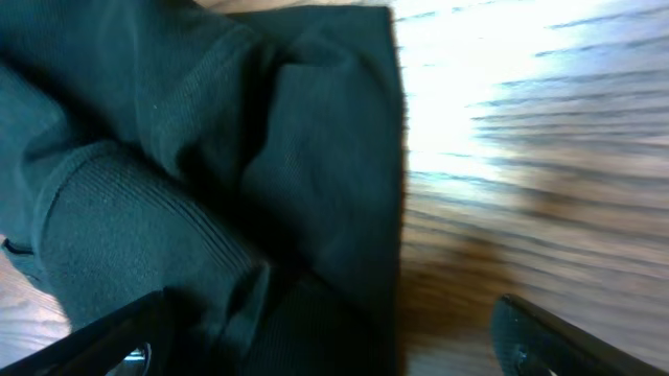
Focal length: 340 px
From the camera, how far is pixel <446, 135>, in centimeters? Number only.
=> 12.8
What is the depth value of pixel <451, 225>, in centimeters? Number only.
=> 13.4
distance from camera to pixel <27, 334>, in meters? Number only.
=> 0.342
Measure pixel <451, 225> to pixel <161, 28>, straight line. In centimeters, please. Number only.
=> 14.1
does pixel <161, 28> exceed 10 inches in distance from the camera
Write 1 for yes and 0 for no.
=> 0
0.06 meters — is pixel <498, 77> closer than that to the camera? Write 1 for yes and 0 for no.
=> 0
